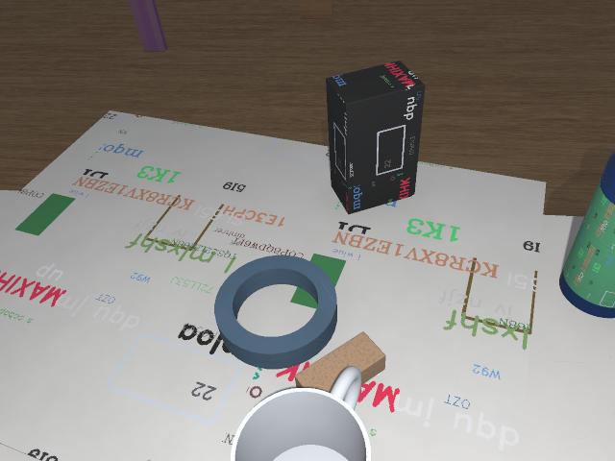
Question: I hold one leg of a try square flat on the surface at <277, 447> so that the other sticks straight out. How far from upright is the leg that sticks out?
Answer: 90°

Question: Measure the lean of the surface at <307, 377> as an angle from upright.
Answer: 90°

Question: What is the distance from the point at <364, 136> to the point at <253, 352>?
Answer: 9 inches

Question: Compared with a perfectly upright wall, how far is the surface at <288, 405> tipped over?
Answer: 0°

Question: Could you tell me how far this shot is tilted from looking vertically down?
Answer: 45°

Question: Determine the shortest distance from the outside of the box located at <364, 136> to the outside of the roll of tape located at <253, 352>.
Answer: 4 inches

